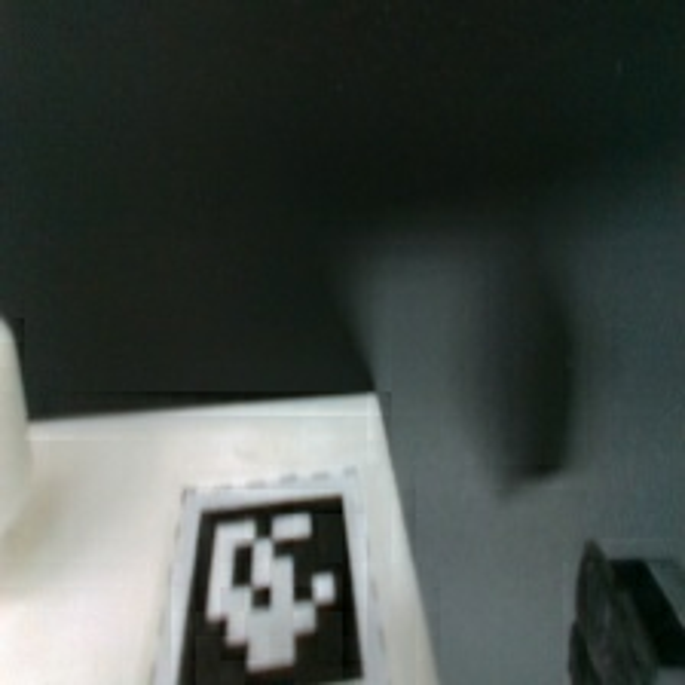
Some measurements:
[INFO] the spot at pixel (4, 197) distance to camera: 10.1 cm
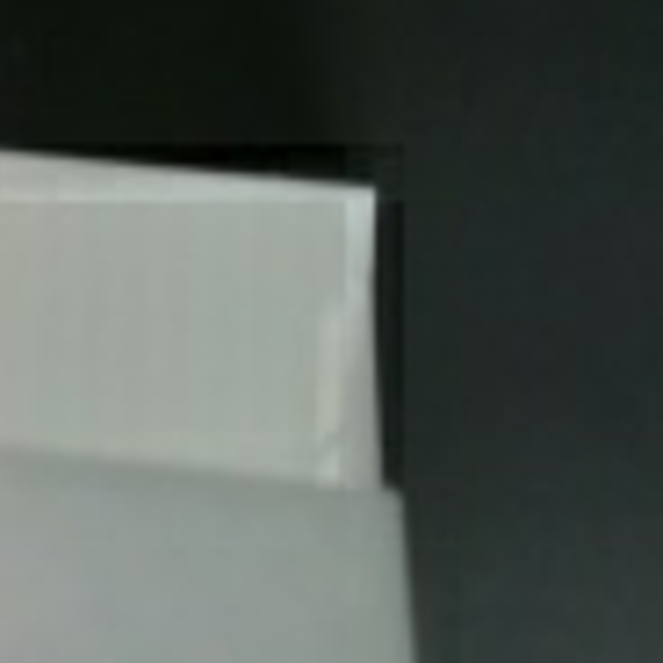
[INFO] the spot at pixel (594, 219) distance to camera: 17.5 cm
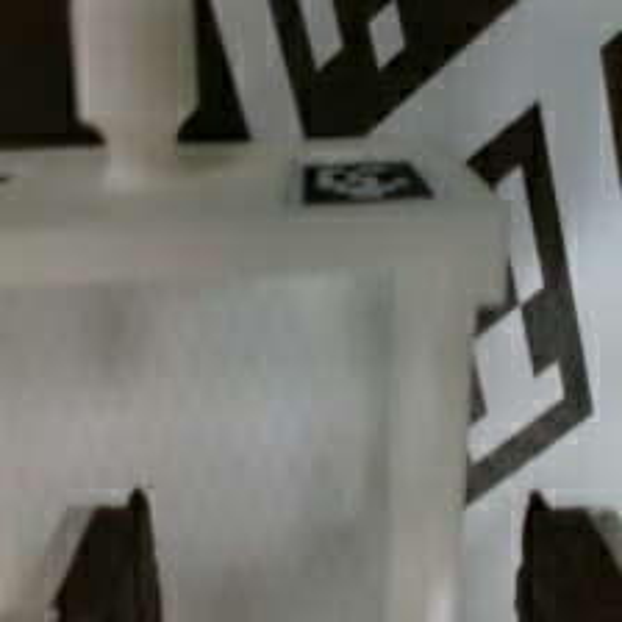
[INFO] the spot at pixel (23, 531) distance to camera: 11.2 cm
